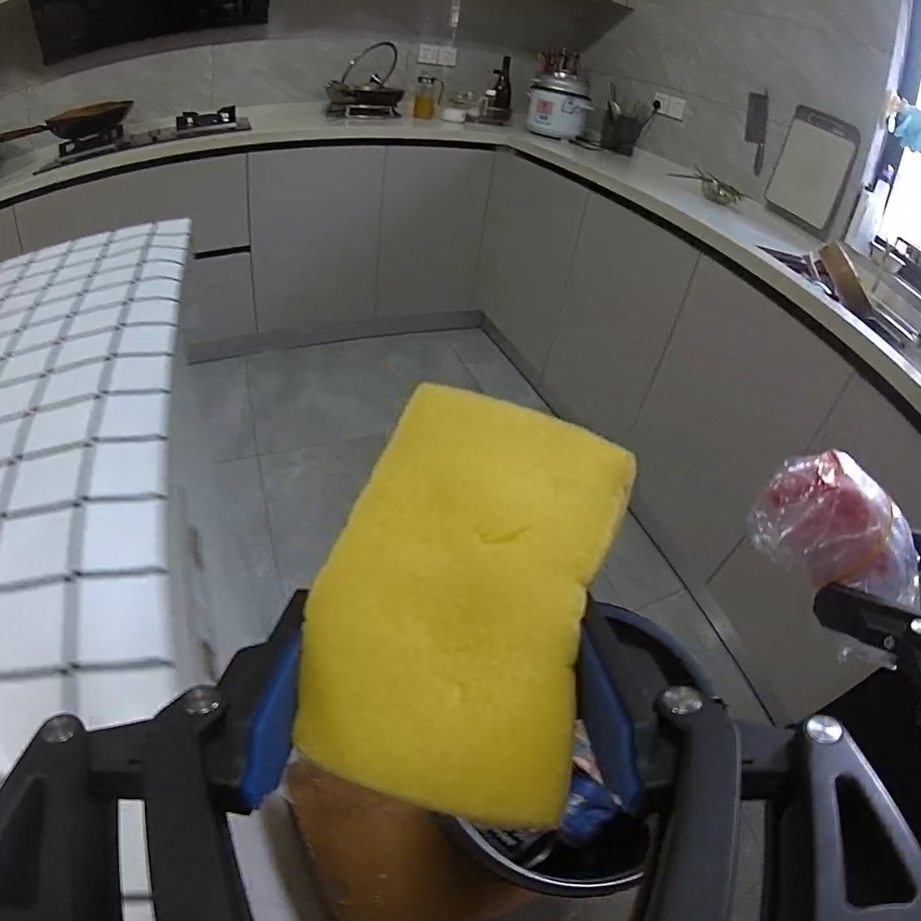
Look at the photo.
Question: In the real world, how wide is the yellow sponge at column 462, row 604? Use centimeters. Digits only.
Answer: 6.0

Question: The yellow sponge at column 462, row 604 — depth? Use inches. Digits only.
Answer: 4.3

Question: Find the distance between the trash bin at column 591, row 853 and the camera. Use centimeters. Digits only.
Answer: 35.3

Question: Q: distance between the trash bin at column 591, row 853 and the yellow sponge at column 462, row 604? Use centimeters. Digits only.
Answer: 42.2

